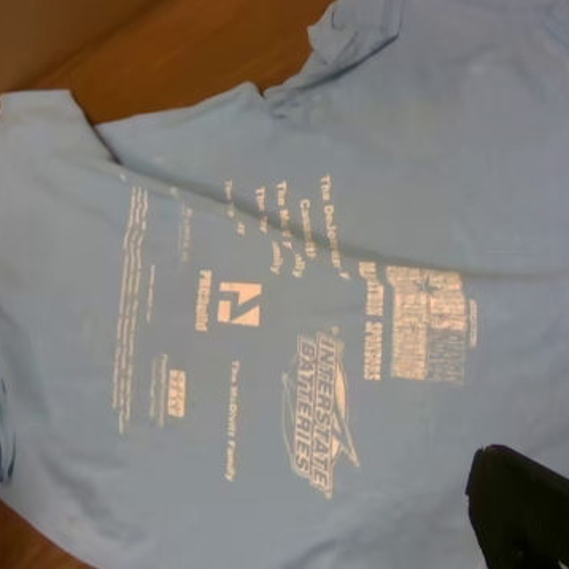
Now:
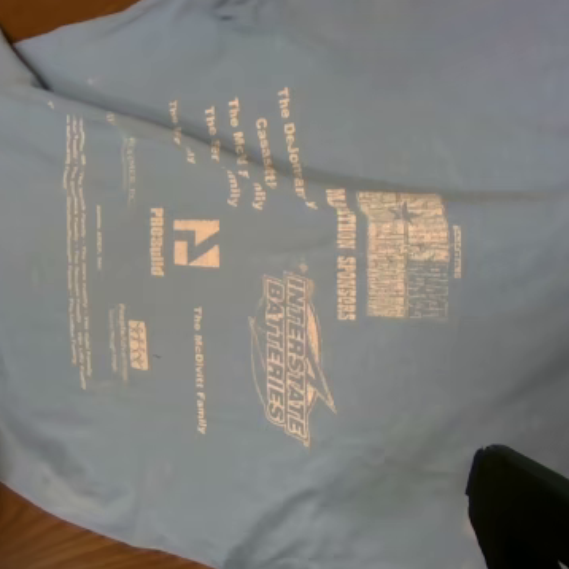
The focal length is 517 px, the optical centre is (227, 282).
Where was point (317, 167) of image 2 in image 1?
[351, 243]
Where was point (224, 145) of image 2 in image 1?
[271, 220]
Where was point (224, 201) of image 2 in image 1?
[268, 268]
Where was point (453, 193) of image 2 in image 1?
[469, 270]
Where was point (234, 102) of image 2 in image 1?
[282, 185]
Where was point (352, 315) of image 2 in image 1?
[376, 375]
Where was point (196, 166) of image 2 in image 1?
[244, 236]
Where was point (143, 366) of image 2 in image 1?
[179, 413]
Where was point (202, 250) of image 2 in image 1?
[244, 309]
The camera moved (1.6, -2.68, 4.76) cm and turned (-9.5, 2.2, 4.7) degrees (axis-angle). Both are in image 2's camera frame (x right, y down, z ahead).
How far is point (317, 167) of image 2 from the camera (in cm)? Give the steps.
Match in image 1: (351, 243)
Lens distortion: small
Without the rotation = (351, 243) rotated by (9.5, -2.2, -4.7) degrees = (326, 146)
Parallax in y = 146 - 167 = -21 px
Pixels from centre = 146 - 282 = -136 px
Depth = (focal length × move down - pixels from centre × move ahead) / parallax = (517 × (-2.68) - (-136) × 4.76) / (-21) = (-1385.56 - (-647.36)) / (-21) = -738.2 / (-21) = 35.2 cm
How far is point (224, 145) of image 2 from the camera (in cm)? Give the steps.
Match in image 1: (271, 220)
Lens distortion: small
Without the rotation = (271, 220) rotated by (9.5, -2.2, -4.7) degrees = (243, 128)
Parallax in x = 243 - 224 = 19 px
Pixels from centre = 243 - 227 = 16 px
Depth = (focal length × move right - pixels from centre × move ahead) / parallax = (517 × 1.6 - 16 × 4.76) / 19 = (827.2 - 76.16) / 19 = 751.04 / 19 = 39.5 cm
